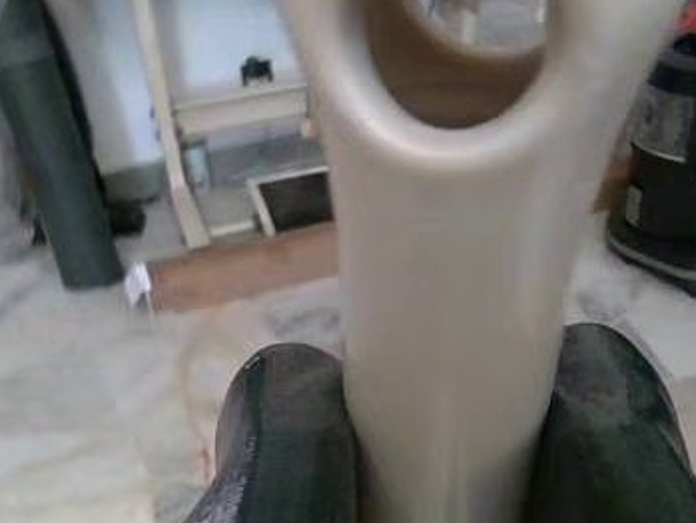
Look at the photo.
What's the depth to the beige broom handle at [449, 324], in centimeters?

6.7

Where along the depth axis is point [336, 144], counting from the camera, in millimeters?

65

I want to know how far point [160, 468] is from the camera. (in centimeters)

115.5

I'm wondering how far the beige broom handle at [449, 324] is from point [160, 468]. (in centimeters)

116.0

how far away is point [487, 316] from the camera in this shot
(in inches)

2.6

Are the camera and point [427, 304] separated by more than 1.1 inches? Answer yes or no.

Yes.

